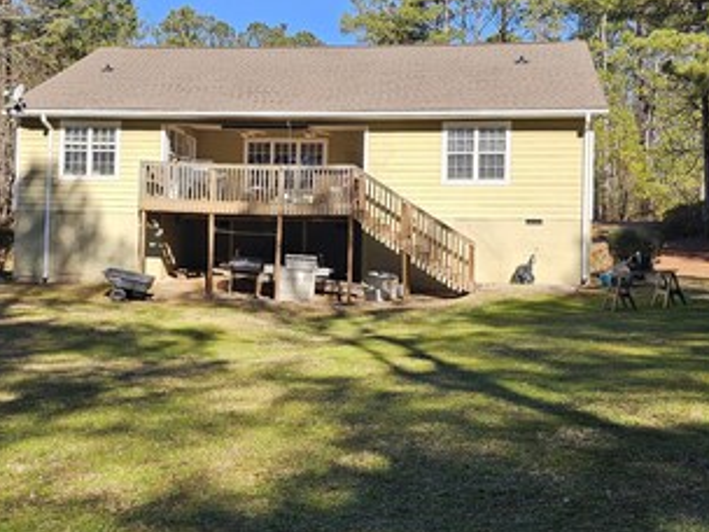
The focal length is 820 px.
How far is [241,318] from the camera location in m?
15.6

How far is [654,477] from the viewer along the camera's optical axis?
5672 mm

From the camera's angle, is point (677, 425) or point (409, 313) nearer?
point (677, 425)

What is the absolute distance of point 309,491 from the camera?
575 centimetres

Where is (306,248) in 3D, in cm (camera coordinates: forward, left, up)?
(2189, 130, 48)

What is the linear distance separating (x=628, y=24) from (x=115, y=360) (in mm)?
40114

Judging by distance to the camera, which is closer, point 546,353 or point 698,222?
point 546,353

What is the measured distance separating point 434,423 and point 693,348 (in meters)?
5.02

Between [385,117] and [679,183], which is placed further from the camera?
[679,183]

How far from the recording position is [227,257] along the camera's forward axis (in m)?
22.0

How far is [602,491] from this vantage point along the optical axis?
5.48 m

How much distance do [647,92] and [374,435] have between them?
142 feet

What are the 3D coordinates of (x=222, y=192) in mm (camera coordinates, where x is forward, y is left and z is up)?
(18775, 3069, 1715)

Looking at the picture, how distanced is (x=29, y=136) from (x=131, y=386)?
13571mm

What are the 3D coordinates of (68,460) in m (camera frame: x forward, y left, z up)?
(6.54, 2.30, -1.56)

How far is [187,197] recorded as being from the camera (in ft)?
62.9

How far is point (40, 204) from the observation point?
20589 mm

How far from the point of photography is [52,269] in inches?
810

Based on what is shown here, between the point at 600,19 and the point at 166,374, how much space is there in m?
40.8

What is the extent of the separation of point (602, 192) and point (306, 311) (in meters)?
28.5

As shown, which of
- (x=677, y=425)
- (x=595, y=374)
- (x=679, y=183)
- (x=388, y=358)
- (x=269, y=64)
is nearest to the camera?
(x=677, y=425)

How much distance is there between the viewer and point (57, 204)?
67.4ft

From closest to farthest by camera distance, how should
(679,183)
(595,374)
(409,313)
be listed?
(595,374) → (409,313) → (679,183)
